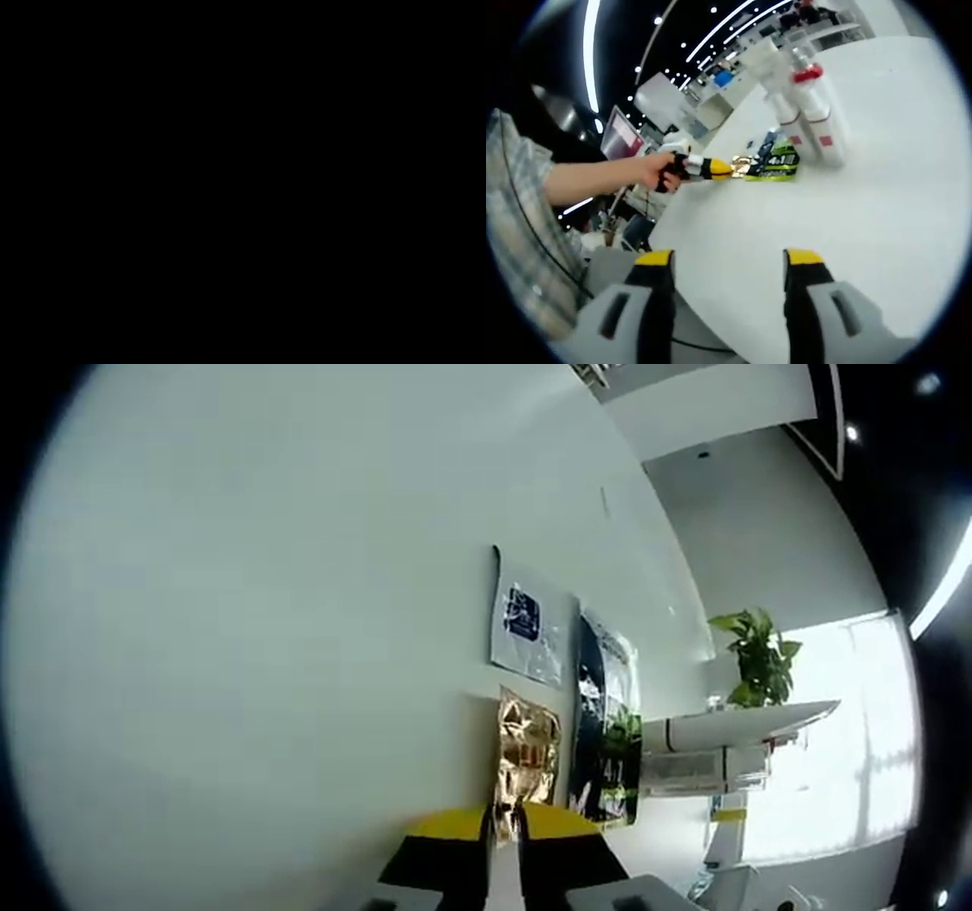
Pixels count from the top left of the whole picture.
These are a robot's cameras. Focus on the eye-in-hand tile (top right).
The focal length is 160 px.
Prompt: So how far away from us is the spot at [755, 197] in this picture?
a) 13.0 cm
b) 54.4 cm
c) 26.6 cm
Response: c

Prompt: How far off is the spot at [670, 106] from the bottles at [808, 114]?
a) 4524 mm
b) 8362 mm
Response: a

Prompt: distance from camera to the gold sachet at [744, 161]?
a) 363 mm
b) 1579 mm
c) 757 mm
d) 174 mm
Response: a

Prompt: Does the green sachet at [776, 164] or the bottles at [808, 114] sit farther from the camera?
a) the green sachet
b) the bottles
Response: a

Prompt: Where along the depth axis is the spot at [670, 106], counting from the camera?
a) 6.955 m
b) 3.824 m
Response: b

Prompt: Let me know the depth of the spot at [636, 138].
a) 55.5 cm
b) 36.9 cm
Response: a

